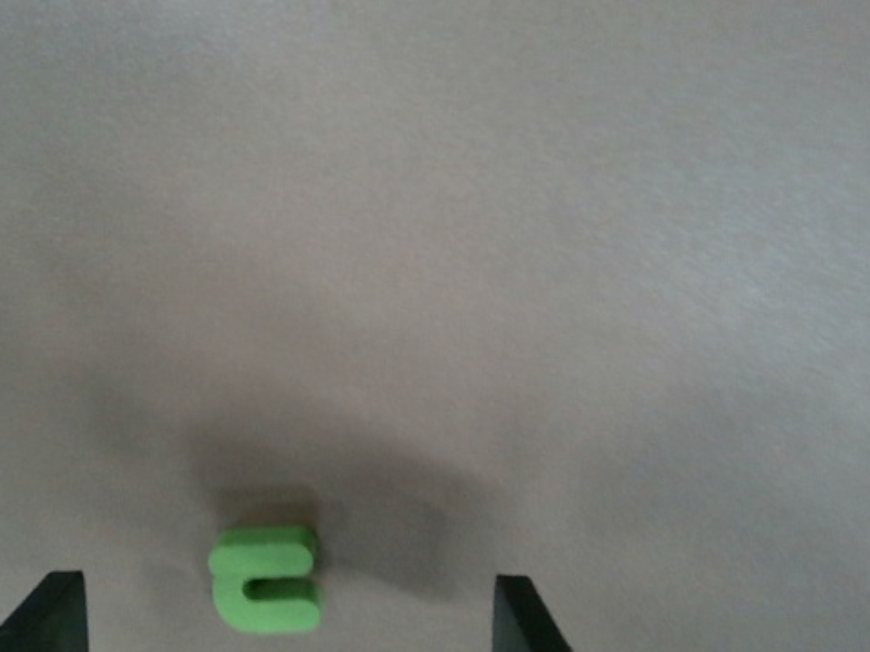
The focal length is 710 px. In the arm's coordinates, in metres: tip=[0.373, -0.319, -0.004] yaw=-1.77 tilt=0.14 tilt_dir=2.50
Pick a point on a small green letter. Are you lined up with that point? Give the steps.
Small green letter: pixel (265, 596)
Spot straight below the gripper: (289, 615)
Gap right in the image ≈ -0.005 m
Gap up in the image ≈ 0.005 m
Image right, in the arm's axes = (cos(yaw), sin(yaw)) = (cos(-1.77), sin(-1.77)) = (-0.198, -0.980)
Image up, in the arm's axes = (-sin(yaw), cos(yaw)) = (0.980, -0.198)
Move = gap right · image right + gap up · image up = -0.005 · (-0.198, -0.980) + 0.005 · (0.980, -0.198) = (0.006, 0.004) m
Target = tip + move = (0.373, -0.319) + (0.006, 0.004) = (0.379, -0.315) m
Length of the move = √(0.006² + 0.004²) = 0.007 m
Lined up (within 0.02 m)? 0.007 < 0.02, so yes
